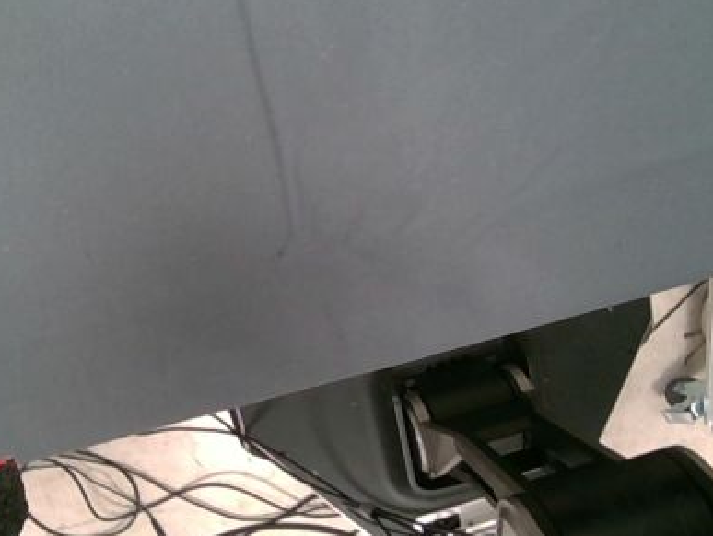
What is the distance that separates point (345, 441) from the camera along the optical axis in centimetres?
99.6

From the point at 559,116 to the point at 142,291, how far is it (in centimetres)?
19.3

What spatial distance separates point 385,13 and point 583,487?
0.475 m

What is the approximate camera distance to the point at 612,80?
320mm

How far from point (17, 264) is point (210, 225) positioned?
0.260ft

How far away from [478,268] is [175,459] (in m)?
1.155

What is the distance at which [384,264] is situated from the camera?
12.73 inches

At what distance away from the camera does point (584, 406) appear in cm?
107.3

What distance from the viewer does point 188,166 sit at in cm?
28.8

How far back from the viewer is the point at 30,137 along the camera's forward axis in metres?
0.270

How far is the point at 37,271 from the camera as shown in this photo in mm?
286

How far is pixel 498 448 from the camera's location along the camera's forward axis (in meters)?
0.907

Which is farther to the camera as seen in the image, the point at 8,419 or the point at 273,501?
the point at 273,501

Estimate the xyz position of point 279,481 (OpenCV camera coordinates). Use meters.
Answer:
(-0.155, 0.429, 1.411)

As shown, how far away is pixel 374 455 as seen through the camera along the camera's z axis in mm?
1008

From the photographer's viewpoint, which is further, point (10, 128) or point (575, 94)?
point (575, 94)

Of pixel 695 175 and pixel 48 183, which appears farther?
pixel 695 175

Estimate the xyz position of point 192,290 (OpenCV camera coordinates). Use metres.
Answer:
(-0.070, 0.010, 0.305)

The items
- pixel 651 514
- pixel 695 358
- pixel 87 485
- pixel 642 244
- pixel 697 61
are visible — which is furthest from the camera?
pixel 695 358

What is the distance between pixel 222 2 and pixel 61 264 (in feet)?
0.395

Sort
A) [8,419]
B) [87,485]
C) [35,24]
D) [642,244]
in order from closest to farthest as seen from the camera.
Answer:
[35,24] < [8,419] < [642,244] < [87,485]

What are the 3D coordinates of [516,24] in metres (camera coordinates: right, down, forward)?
(0.064, -0.098, 0.302)

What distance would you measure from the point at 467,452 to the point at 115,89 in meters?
0.678
